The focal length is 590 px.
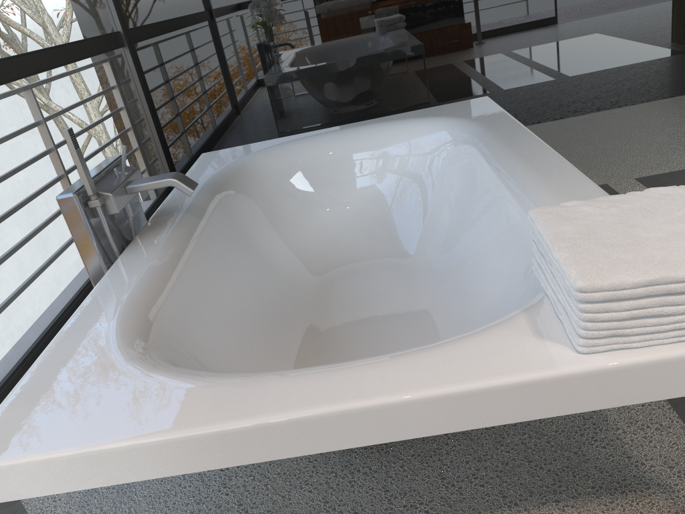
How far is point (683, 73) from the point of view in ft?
12.2

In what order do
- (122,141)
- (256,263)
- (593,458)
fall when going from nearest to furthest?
1. (593,458)
2. (256,263)
3. (122,141)

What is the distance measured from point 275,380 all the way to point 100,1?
6.78 metres

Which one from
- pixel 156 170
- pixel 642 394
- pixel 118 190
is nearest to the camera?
pixel 642 394

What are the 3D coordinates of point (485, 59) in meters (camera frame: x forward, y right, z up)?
(3.70, 0.89, 1.19)

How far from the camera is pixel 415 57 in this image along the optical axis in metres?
3.69

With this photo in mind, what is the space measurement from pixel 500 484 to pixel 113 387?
869mm

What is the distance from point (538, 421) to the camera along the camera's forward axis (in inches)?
59.0

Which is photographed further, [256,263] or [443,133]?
[443,133]

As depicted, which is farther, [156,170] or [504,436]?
[156,170]

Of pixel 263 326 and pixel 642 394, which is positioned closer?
pixel 642 394

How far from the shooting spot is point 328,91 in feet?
12.4

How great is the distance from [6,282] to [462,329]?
2.39 meters

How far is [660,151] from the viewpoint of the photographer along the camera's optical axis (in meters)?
2.99

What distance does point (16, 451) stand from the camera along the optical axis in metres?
0.98

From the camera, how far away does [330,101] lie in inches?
150

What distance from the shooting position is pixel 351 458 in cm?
152

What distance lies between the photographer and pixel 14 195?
3.20 m

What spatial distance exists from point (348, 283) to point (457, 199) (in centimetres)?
53

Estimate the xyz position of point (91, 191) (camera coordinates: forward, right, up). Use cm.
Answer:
(167, -71, 17)

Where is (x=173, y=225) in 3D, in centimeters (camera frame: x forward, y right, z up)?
(189, -54, 8)

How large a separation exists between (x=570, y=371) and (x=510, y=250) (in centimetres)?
75

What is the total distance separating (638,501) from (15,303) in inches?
115
